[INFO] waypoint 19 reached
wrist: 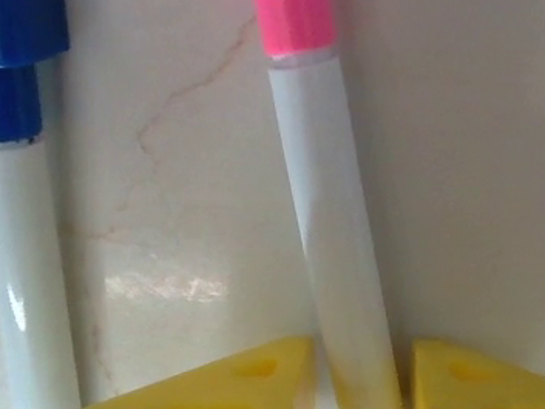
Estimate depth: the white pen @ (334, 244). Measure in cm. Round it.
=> It's 8 cm away.
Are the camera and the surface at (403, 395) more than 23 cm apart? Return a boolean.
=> False
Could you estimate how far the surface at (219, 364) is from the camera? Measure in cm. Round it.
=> Its depth is about 8 cm.
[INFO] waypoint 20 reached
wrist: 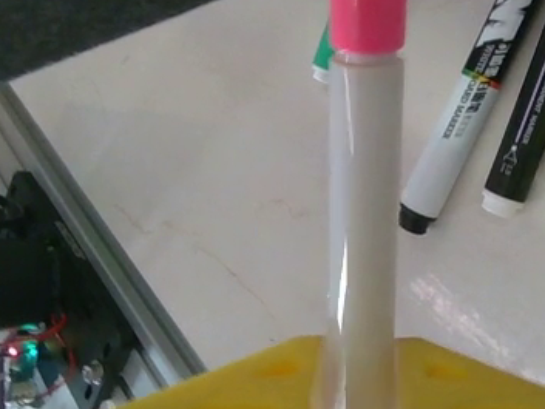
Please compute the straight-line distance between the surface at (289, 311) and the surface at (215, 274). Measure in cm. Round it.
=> Best guess: 6 cm.
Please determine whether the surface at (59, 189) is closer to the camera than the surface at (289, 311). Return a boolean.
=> False
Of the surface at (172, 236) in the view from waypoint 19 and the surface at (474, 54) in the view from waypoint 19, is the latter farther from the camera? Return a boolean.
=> False
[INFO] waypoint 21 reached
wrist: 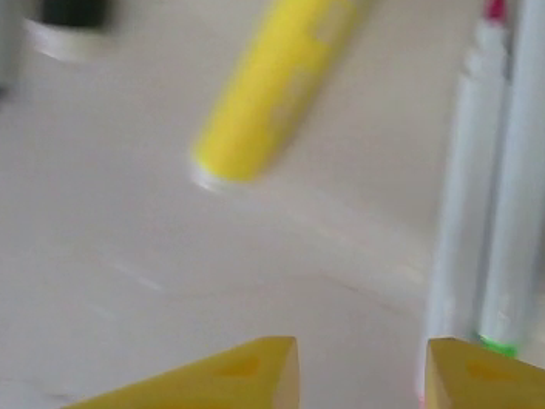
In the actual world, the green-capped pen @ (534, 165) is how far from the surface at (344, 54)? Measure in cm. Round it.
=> It comes to 4 cm.
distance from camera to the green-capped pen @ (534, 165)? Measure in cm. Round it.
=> Depth: 11 cm.
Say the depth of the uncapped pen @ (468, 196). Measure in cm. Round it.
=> The uncapped pen @ (468, 196) sits about 12 cm away.
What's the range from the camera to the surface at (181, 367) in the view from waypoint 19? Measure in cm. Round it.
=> 10 cm from the camera.
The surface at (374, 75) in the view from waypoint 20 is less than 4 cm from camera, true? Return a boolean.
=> False
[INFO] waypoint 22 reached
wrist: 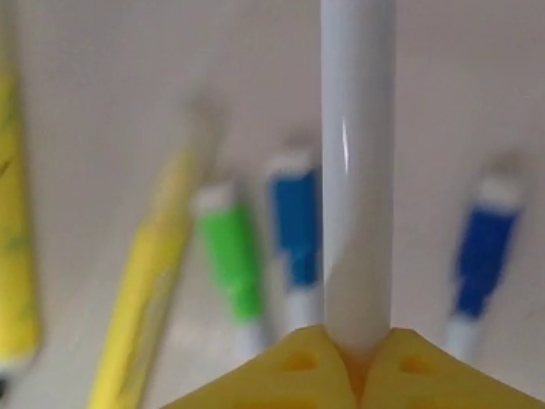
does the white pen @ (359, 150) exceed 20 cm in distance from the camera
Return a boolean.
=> False
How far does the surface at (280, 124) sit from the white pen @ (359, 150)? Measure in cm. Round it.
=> Somewhere around 10 cm.
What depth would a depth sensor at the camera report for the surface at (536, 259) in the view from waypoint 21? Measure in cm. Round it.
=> 12 cm or so.
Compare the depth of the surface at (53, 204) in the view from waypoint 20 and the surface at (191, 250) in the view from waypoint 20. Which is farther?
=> The surface at (53, 204) in the view from waypoint 20.
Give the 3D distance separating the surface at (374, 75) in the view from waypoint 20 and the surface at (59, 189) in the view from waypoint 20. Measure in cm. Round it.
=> The distance is about 43 cm.
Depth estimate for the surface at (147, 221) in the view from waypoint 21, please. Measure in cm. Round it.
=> Looks like 16 cm.
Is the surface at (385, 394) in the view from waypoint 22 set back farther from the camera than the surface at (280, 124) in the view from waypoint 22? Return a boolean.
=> False
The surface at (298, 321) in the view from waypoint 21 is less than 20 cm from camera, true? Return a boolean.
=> True
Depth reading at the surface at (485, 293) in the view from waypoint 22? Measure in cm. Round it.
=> Roughly 16 cm from the viewpoint.
